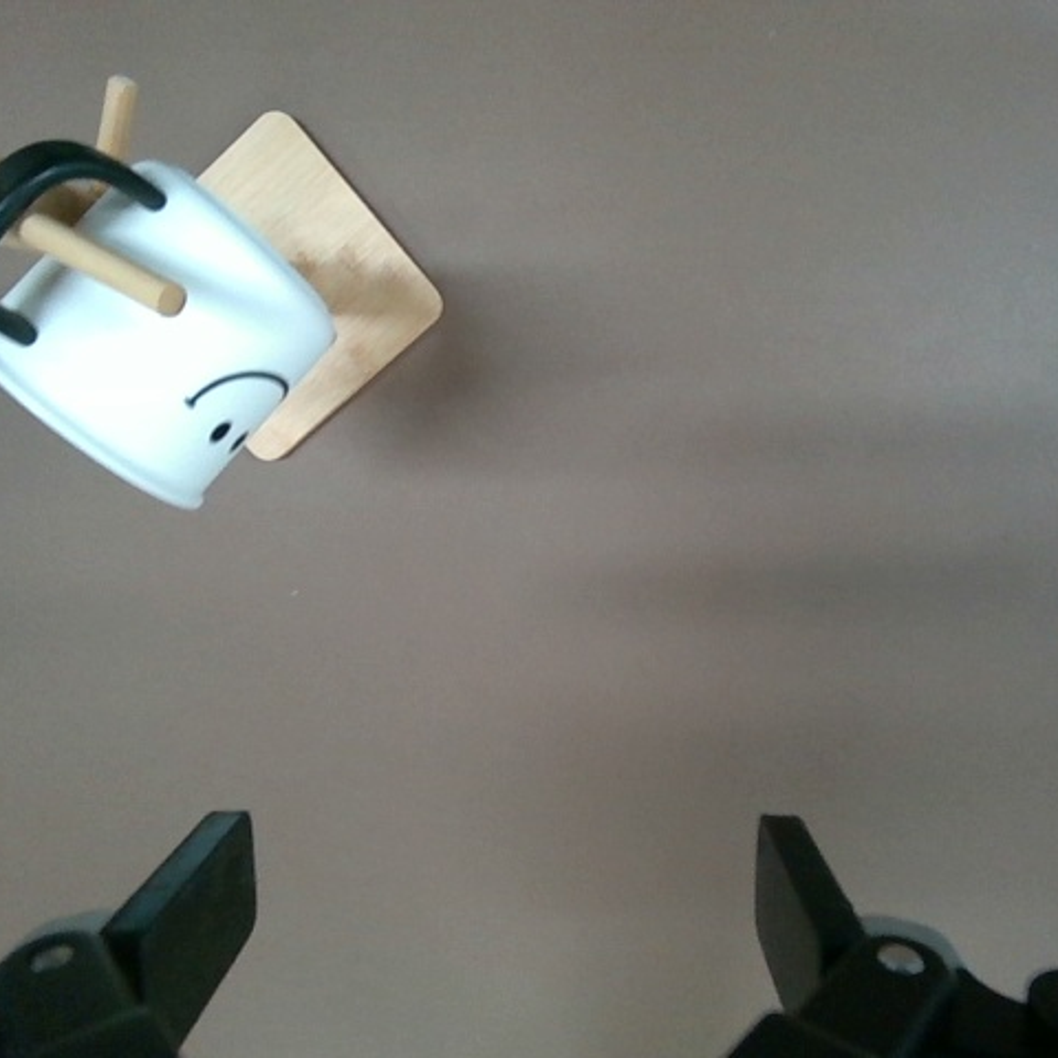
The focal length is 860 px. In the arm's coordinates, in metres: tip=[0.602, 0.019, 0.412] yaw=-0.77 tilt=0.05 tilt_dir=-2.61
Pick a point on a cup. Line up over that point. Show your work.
Cup: pixel (159, 395)
Going straight down, the gripper lands at: (554, 544)
Error right in the picture ≈ -0.119 m
Error up in the picture ≈ 0.094 m
Picture right, in the arm's axes = (cos(yaw), sin(yaw)) = (cos(-0.77), sin(-0.77)) = (0.718, -0.696)
Picture up, in the arm's axes = (-sin(yaw), cos(yaw)) = (0.696, 0.718)
Move = error right * picture right + error up * picture up = -0.119 * (0.718, -0.696) + 0.094 * (0.696, 0.718) = (-0.020, 0.150) m
New position = tip + move = (0.602, 0.019) + (-0.020, 0.150) = (0.582, 0.169) m
Distance to move = sqrt((-0.020)^2 + 0.150^2) = 0.151 m
Lined up already (within 0.02 m)? 0.151 >= 0.02, so no
